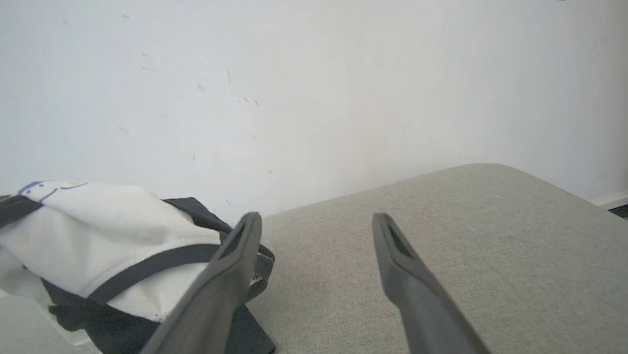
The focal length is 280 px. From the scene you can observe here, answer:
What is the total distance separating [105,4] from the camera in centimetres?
51.3

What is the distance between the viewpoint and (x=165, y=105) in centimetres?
58.5

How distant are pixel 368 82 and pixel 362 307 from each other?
45.0 centimetres

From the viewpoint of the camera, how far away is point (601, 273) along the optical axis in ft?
0.760

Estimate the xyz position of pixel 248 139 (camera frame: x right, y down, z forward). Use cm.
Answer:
(-14.4, -8.1, 61.5)

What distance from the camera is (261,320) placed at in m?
0.276

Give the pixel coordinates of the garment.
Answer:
(89, 231)

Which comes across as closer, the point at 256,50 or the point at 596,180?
the point at 256,50

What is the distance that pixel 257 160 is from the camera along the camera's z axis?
0.634 meters

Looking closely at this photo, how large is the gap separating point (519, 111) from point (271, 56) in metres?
0.543

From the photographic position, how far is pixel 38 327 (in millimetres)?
376

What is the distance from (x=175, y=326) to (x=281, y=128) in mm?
563

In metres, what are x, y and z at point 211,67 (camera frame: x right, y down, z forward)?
(-0.203, -0.216, 0.559)

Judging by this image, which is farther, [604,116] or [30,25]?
[604,116]

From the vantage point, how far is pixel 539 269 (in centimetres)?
25.0

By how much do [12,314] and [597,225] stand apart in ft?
2.785

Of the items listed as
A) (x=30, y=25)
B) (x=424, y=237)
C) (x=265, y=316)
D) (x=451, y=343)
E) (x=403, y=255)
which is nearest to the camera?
(x=451, y=343)

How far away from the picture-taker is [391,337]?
22.7 centimetres
